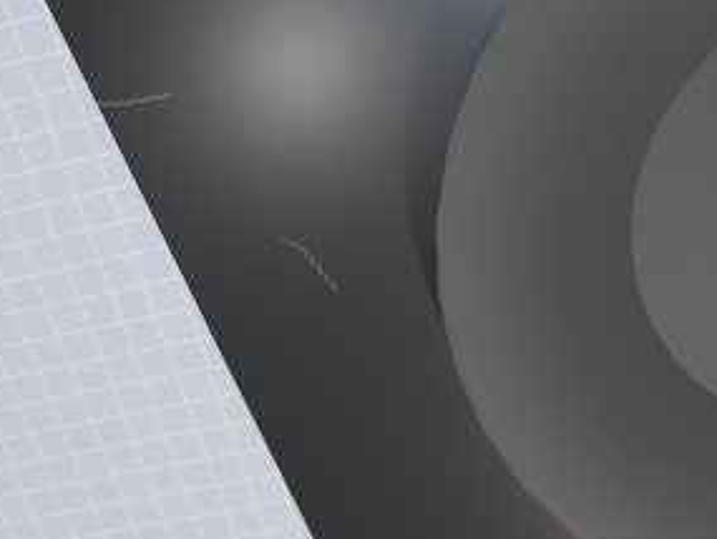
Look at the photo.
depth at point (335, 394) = 0.24 m
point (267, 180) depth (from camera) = 0.22 m
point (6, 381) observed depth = 0.25 m
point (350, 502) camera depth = 0.26 m
